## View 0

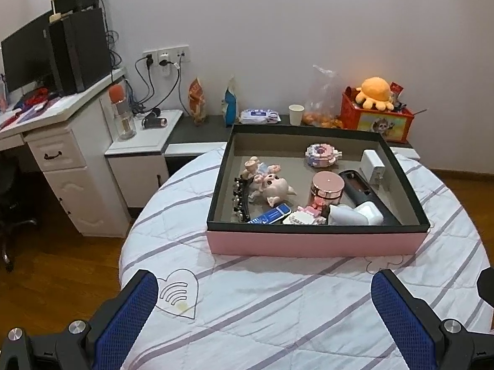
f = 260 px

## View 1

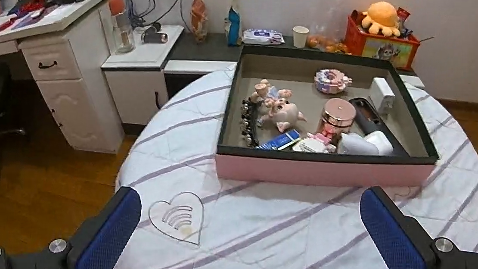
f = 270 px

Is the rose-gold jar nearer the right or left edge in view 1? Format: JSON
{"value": "right"}
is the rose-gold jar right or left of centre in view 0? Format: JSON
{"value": "right"}
